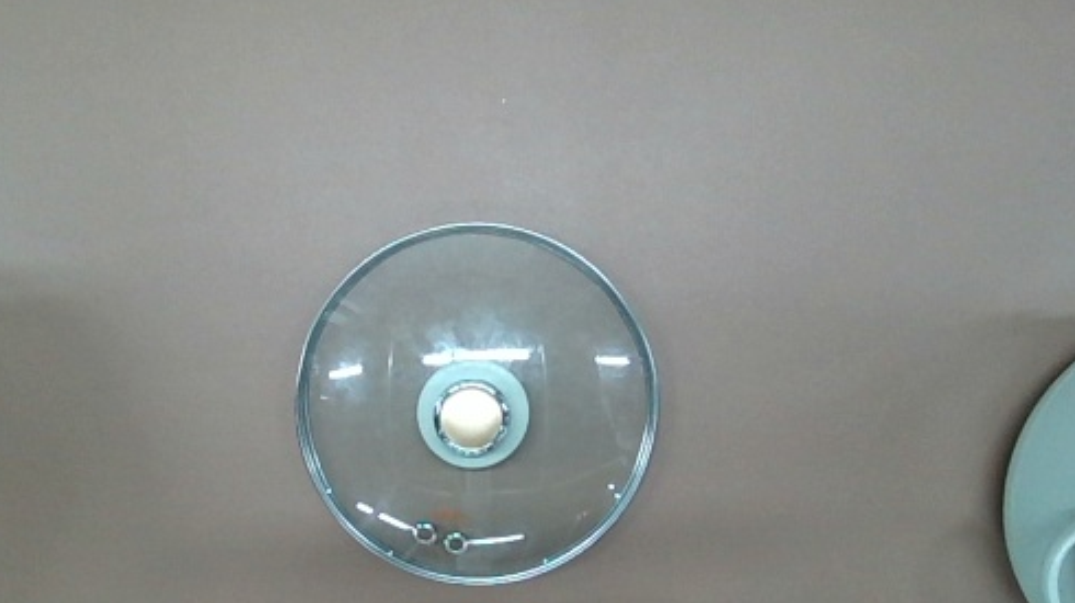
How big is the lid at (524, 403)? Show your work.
Physical size: about 24.2 cm
Endpoints: (297, 403), (657, 403)
Size in pixels = 657 - 297 = 360 px
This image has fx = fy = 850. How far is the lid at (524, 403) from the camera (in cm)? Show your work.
Depth = focal length * physical size / size in pixels = 850 * 24.2 / 360 = 57.1 cm
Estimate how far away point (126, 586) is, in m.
0.595
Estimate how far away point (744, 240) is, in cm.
55.4
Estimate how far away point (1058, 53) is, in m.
0.534
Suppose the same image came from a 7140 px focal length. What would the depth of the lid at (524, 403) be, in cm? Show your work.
Depth = focal length * physical size / size in pixels = 7140 * 24.2 / 360 = 480.0 cm
